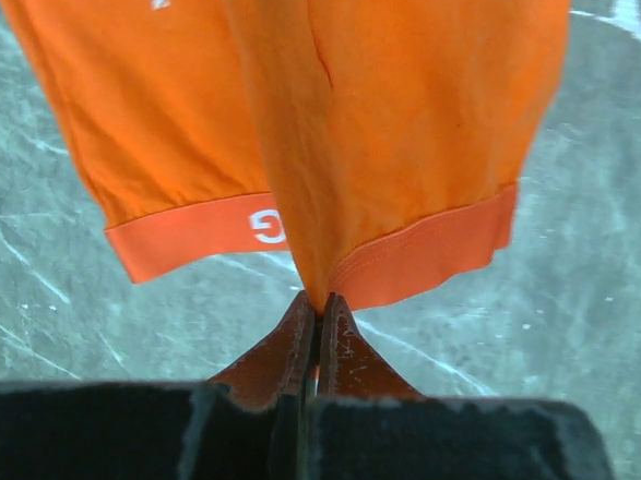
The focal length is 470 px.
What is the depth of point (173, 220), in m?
0.23
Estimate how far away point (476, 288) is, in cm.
24.6
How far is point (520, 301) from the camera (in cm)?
24.8
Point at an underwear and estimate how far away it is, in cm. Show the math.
Location: (321, 71)
Edges: (67, 147), (529, 147)
Apparent span = 529 - 67 = 462 px
True span ~ 21.2 cm
Distance = focal length * true span / apparent span = 470 * 21.2 / 462 = 21.6 cm
